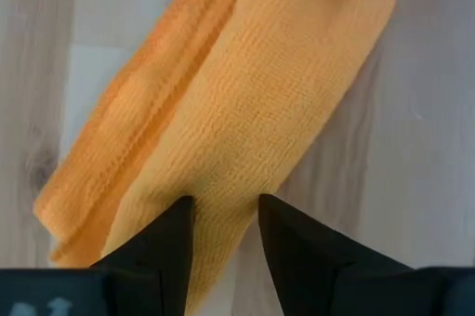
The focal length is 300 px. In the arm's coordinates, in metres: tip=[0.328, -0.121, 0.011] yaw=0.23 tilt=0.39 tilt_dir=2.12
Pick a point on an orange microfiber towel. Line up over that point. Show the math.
Orange microfiber towel: pixel (223, 96)
Where the gripper would land: (223, 208)
Gap right in the picture: about -0.001 m
Gap up in the picture: about 0.041 m
Picture right, in the arm's axes = (cos(yaw), sin(yaw)) = (cos(0.23), sin(0.23)) = (0.974, 0.228)
Picture up, in the arm's axes = (-sin(yaw), cos(yaw)) = (-0.228, 0.974)
Move = gap right * picture right + gap up * picture up = -0.001 * (0.974, 0.228) + 0.041 * (-0.228, 0.974) = (-0.010, 0.040) m
New position = tip + move = (0.328, -0.121) + (-0.010, 0.040) = (0.318, -0.081) m
Distance to move = sqrt((-0.010)^2 + 0.040^2) = 0.041 m
Lined up to begin with (within 0.02 m)? 0.041 >= 0.02, so no
